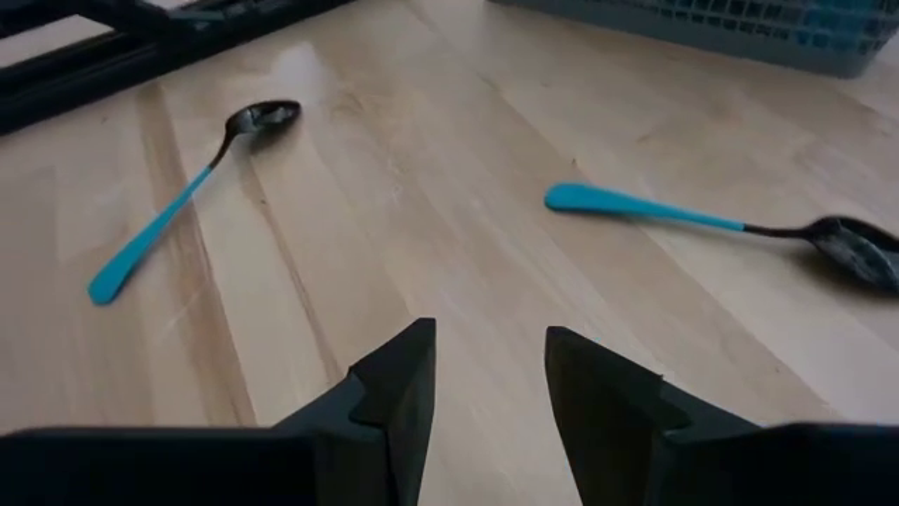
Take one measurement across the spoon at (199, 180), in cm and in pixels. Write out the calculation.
Physical span ≈ 18.6 cm
Edge pixels: (88, 290), (281, 100)
Apparent span = √((281 - 88)² + (290 - 100)²) = 271 px
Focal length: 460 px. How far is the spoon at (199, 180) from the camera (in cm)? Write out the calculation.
Depth = focal length × physical span / apparent span = 460 × 18.6 / 271 = 31.6 cm
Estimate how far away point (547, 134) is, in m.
0.317
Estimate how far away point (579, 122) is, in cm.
32.0
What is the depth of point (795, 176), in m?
0.273
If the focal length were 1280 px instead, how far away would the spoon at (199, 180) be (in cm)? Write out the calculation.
Depth = focal length × physical span / apparent span = 1280 × 18.6 / 271 = 87.9 cm
